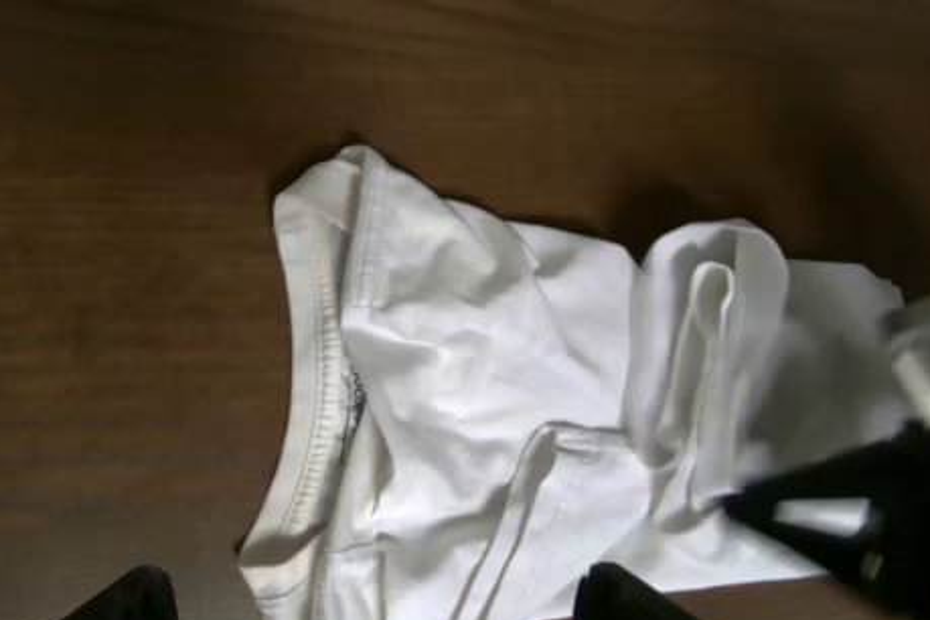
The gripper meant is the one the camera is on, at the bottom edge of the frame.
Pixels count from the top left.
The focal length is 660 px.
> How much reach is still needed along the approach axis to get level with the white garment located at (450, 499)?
17.6 centimetres.
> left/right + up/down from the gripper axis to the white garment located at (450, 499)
Right: 3.4 centimetres, down: 11.8 centimetres.
